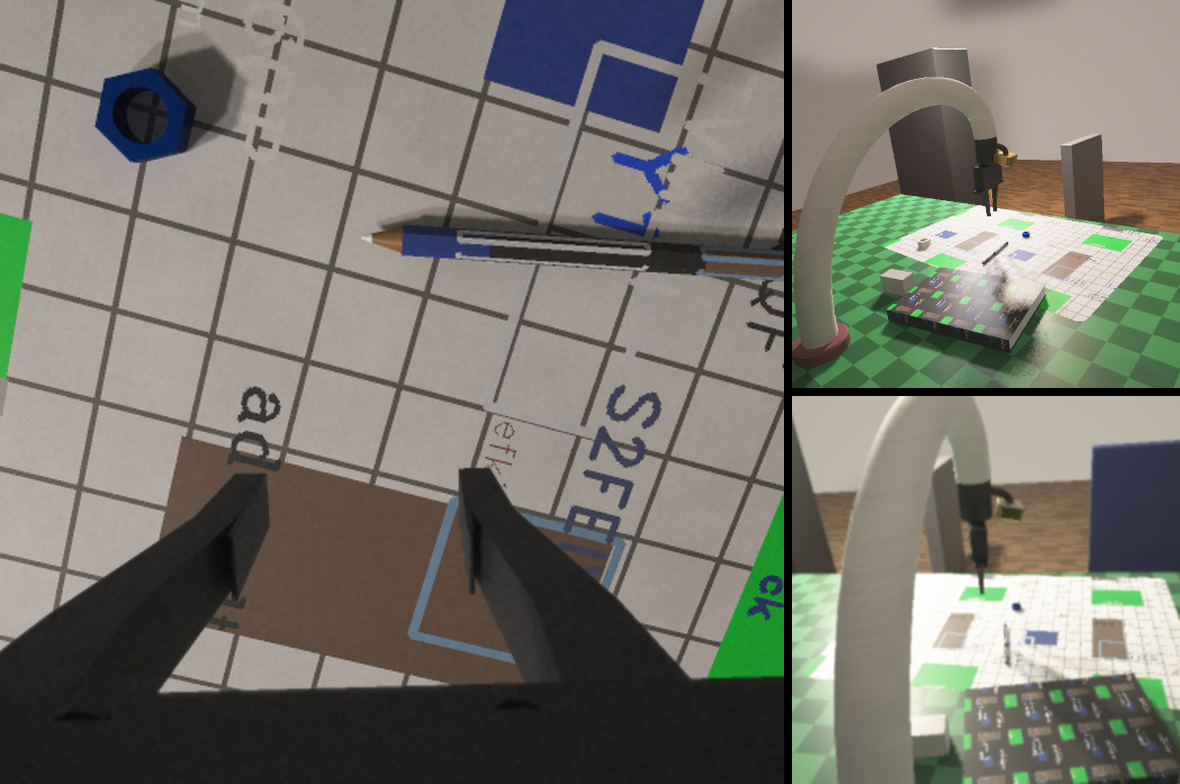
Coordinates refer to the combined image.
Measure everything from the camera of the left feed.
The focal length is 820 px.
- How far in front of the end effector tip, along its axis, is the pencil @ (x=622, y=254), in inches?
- 2.9 in.
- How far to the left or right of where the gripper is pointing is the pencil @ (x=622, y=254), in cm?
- Right by 6.1 cm.
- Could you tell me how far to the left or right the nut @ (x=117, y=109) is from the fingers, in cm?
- Left by 6.1 cm.
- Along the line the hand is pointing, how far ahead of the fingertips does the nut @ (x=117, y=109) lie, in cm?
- 7.0 cm.
